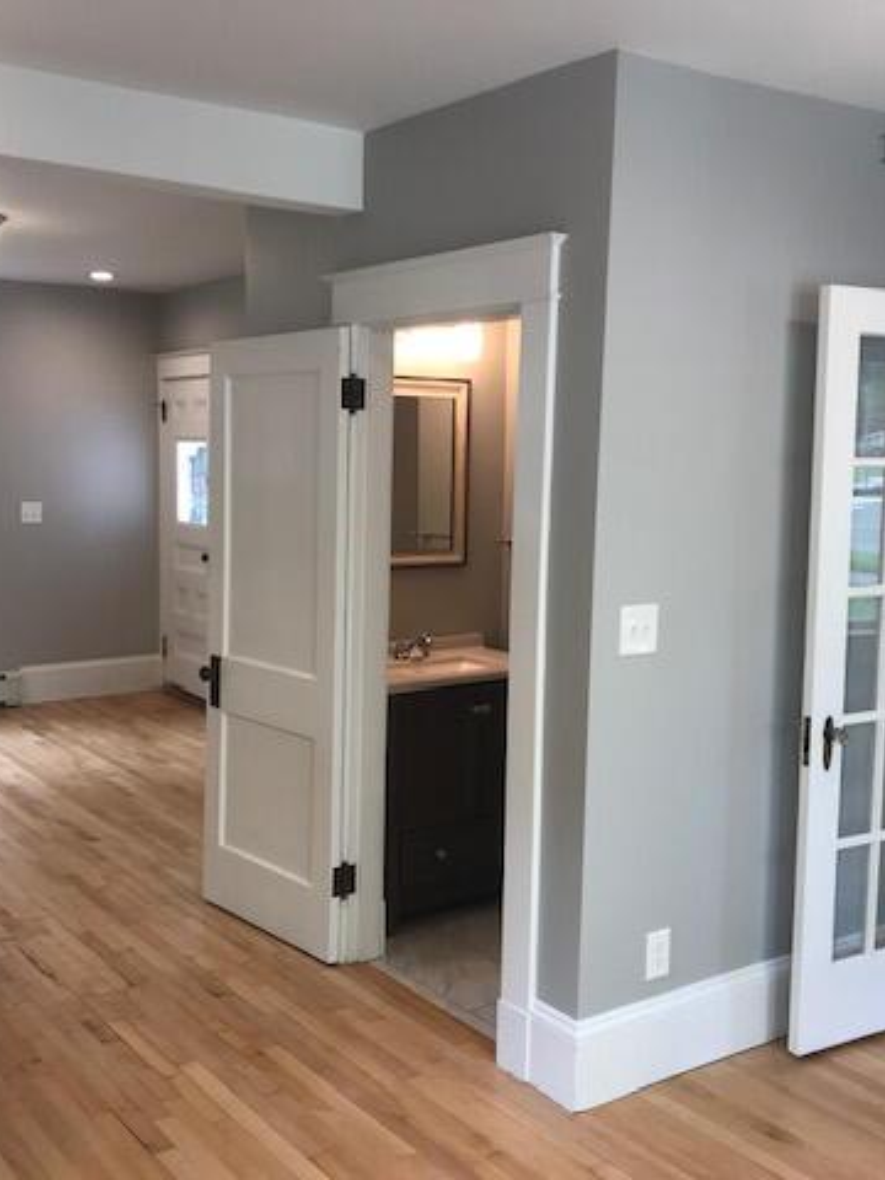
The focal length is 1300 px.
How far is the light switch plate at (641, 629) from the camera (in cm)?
312.9
